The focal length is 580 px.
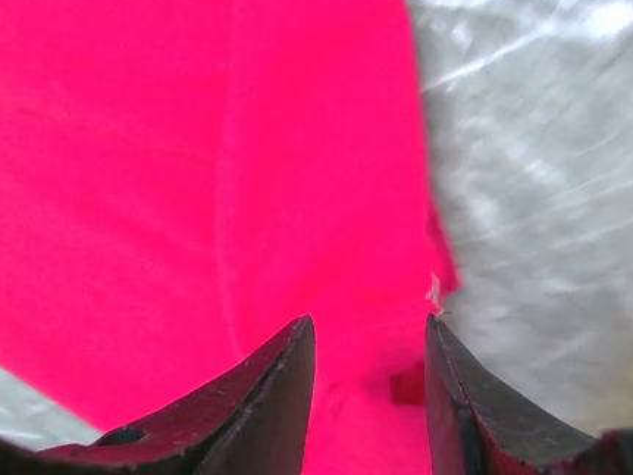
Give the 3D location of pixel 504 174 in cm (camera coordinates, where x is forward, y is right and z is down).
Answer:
(22.3, 7.4, -2.5)

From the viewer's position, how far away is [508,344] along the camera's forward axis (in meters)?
0.238

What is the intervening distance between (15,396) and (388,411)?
0.183 metres

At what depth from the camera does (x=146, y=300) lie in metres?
0.266

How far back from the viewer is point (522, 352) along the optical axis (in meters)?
0.237

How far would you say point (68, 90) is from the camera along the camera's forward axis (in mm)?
249

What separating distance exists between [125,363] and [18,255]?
67 millimetres

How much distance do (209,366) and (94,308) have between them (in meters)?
0.058

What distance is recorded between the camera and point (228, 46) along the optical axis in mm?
230

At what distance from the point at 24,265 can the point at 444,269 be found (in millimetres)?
186

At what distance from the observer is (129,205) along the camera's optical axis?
0.257 metres

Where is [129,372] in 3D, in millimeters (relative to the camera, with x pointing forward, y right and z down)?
(276, -85, 63)

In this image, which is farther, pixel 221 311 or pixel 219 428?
pixel 221 311

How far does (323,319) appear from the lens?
0.239 meters

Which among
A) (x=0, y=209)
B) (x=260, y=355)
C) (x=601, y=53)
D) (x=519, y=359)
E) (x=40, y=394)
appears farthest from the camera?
(x=40, y=394)

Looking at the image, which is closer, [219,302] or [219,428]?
[219,428]

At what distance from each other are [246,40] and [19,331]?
0.171m

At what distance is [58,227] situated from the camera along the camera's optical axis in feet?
0.872

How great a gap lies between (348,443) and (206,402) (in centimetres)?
17.4

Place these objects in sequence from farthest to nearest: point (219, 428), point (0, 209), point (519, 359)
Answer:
point (0, 209)
point (519, 359)
point (219, 428)

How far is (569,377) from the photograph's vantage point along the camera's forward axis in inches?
9.27

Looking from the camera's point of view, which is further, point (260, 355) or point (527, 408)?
point (260, 355)

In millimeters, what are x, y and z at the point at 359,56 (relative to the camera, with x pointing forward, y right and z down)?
(220, 16, -68)
